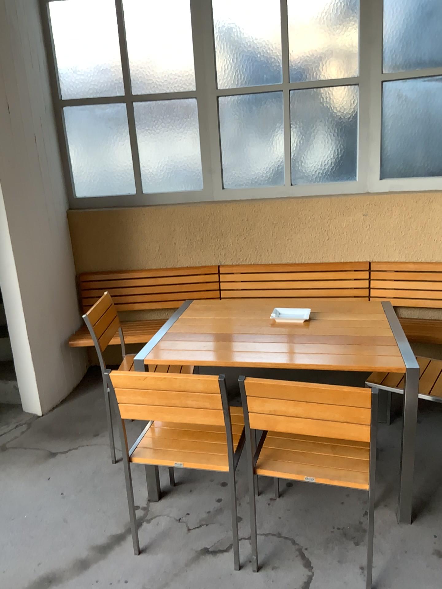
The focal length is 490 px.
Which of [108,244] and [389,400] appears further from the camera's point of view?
[108,244]

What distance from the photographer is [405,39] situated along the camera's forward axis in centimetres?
324

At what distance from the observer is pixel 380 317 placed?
2.49m

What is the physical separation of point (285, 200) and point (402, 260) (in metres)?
0.92

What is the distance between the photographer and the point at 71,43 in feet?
11.5

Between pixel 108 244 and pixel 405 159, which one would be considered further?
pixel 108 244

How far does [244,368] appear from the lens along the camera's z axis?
2045 mm

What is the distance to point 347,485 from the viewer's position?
175cm

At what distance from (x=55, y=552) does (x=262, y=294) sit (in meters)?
2.11

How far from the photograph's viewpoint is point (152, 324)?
11.9 feet

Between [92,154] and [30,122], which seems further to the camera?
[92,154]

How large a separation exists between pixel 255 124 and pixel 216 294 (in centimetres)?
128

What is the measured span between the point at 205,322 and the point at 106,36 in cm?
228

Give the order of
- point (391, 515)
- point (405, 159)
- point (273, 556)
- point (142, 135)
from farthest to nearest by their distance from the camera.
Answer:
point (142, 135) > point (405, 159) > point (391, 515) > point (273, 556)

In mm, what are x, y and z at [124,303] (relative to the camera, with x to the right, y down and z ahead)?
(-727, 119, 3736)

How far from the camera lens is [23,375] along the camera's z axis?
10.4 ft

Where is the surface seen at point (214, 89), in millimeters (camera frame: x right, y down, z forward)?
(-42, -1425, 3533)

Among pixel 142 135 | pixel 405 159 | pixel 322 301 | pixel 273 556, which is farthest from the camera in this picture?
pixel 142 135

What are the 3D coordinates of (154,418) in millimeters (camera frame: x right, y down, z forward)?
(-244, 486, 1827)

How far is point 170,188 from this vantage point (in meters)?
3.77

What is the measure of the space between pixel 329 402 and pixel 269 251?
2.12 meters

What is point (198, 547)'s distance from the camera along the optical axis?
6.77ft

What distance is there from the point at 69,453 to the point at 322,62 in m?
3.01
